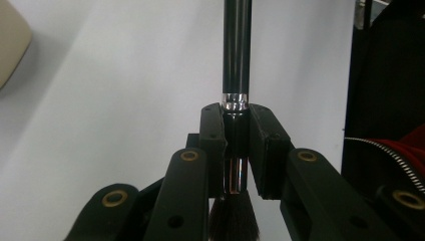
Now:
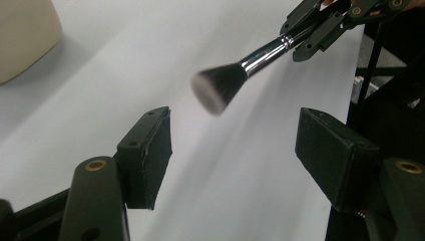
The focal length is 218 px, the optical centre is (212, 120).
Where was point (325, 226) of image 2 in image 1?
[339, 161]
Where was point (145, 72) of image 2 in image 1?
[127, 50]
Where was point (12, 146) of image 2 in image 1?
[24, 152]
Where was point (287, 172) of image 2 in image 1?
[293, 117]
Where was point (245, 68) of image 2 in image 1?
moved
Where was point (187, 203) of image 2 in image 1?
hidden
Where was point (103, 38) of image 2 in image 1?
[75, 24]
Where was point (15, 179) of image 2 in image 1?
[38, 180]
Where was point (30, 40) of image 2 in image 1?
[0, 46]
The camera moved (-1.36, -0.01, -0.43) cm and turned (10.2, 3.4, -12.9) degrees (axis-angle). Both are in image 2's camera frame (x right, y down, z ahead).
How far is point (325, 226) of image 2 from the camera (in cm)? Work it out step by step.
Same point in image 1: (339, 161)
Lens distortion: small
With the camera's turn undone = (339, 161) rotated by (-10.2, -3.4, 12.9) degrees = (313, 228)
Shift in x = 313 - 325 = -12 px
Pixels from centre = 313 - 212 = 101 px
Depth = (focal length * move right - pixels from centre * move ahead) / shift = (218 * (-1.36) - 101 * (-0.43)) / (-12) = (-296.48 - (-43.43)) / (-12) = -253.05 / (-12) = 21.1 cm
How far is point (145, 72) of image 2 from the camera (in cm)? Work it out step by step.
Same point in image 1: (127, 50)
Lens distortion: small
With the camera's turn undone = (127, 50) rotated by (-10.2, -3.4, 12.9) degrees = (130, 72)
Shift in x = 130 - 145 = -15 px
Pixels from centre = 130 - 212 = -82 px
Depth = (focal length * move right - pixels from centre * move ahead) / shift = (218 * (-1.36) - (-82) * (-0.43)) / (-15) = (-296.48 - 35.26) / (-15) = -331.74 / (-15) = 22.1 cm
